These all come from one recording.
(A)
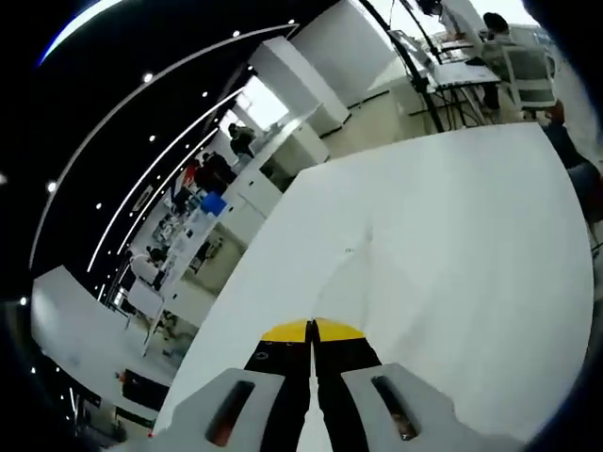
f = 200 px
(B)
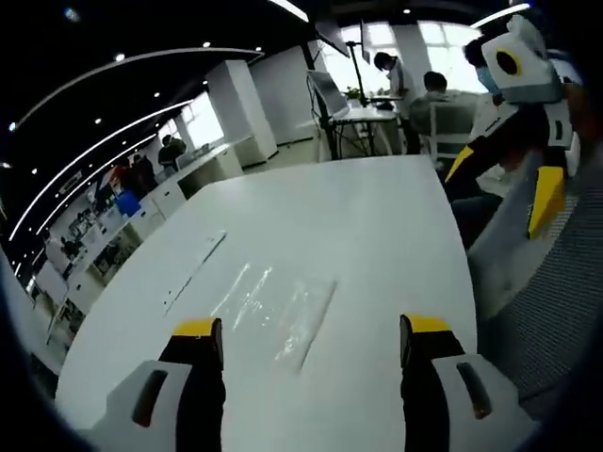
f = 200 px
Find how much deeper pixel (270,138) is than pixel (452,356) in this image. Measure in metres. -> 4.35 m
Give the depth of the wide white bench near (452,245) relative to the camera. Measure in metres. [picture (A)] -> 0.31 m
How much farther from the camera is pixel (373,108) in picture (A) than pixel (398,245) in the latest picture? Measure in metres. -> 3.18 m
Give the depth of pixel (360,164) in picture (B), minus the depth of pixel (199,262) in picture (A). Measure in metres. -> -2.85 m
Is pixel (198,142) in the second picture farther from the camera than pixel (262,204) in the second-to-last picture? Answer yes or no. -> yes
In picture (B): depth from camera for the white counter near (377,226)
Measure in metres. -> 0.39 m
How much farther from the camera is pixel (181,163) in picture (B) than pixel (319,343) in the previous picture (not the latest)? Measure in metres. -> 3.19 m
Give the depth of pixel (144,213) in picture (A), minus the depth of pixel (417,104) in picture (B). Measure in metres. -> 2.49 m
